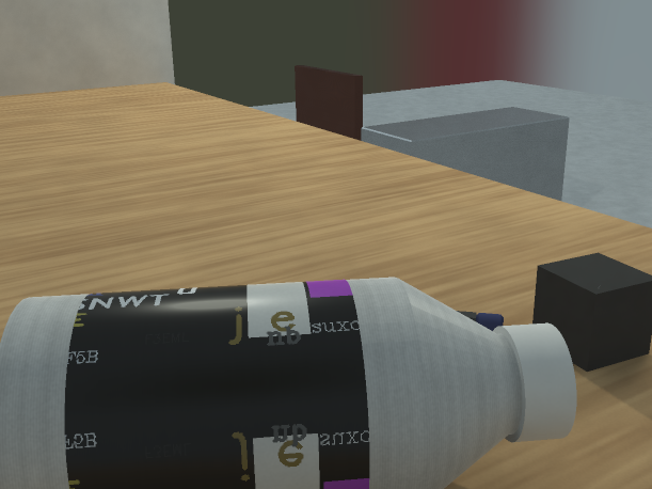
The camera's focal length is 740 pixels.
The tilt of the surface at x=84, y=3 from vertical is 0°.
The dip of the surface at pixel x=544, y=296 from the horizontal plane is 90°.
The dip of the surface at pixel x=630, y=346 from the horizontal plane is 90°.
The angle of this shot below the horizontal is 20°.
